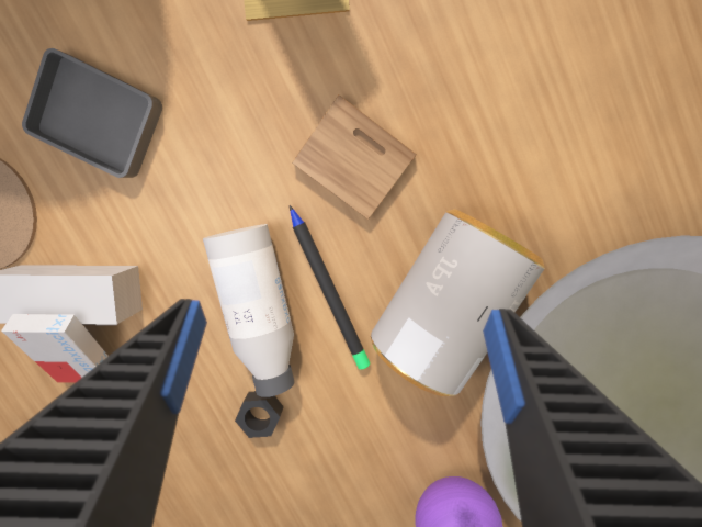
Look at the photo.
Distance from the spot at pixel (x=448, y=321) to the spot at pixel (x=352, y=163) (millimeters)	130 mm
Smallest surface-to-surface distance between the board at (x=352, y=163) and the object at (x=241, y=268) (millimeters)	46 mm
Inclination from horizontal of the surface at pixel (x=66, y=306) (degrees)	0°
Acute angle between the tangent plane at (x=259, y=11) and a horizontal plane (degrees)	1°
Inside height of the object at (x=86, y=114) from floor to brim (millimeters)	13 mm
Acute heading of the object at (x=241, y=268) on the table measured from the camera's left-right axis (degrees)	78°
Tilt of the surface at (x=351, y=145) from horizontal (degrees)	0°
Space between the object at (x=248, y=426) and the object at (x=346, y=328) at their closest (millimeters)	73 mm
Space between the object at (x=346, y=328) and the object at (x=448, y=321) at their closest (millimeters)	20 mm
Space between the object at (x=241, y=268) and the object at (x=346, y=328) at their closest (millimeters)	18 mm
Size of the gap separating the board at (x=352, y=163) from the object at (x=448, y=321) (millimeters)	42 mm
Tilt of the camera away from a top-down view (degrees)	11°
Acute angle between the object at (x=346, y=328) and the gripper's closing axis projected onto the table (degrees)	64°
